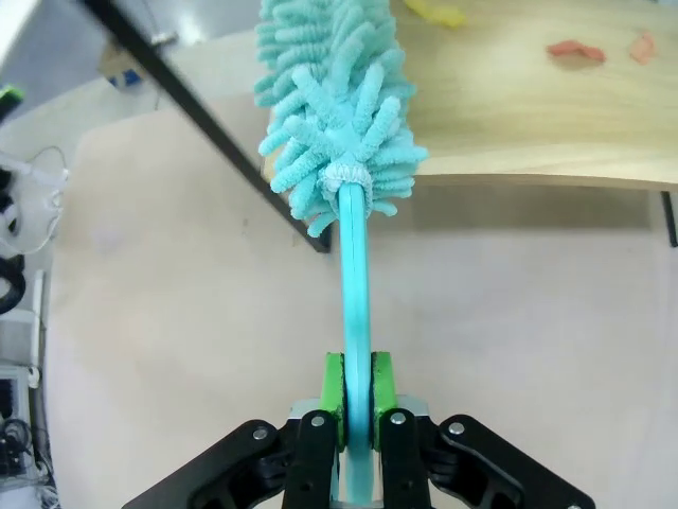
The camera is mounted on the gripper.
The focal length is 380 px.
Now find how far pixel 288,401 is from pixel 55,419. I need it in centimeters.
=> 36.1 centimeters
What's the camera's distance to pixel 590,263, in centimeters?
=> 32.8 centimeters
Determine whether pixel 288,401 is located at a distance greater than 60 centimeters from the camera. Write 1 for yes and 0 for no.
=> 0
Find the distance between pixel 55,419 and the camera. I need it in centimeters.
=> 40.0 centimeters
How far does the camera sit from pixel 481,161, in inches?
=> 8.0 inches
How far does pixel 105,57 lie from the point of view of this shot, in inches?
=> 59.3 inches
